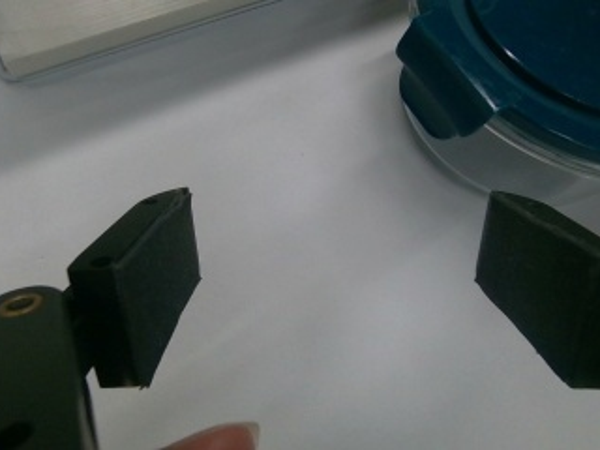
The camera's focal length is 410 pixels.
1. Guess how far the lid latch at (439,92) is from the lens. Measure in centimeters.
14.7 cm.
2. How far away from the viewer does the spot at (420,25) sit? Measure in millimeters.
148 mm.
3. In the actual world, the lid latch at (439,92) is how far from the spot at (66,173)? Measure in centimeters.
15.9 cm.
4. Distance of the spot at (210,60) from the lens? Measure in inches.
8.6 in.
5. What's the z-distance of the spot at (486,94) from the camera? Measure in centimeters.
13.7 cm.
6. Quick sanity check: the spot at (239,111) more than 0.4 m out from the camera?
No.
